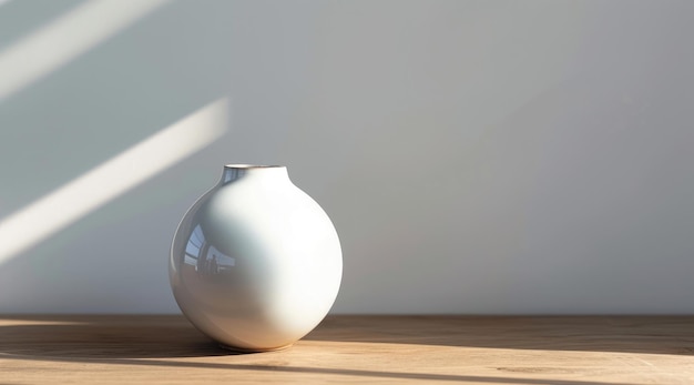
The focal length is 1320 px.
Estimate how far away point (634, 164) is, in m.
1.81
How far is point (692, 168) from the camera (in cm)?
180.8
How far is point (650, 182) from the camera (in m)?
1.81
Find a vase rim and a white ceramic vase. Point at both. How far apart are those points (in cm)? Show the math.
Vase rim: at (252, 165), depth ≈ 167.6 cm
White ceramic vase: at (255, 260), depth ≈ 148.3 cm
Difference in the image plane ≈ 11.1 cm
Depth difference = 167.6 - 148.3 = 19.3 cm
Total distance = sqrt(difference in the image plane^2 + depth difference^2) = sqrt(11.1^2 + 19.3^2) = 22.3 cm
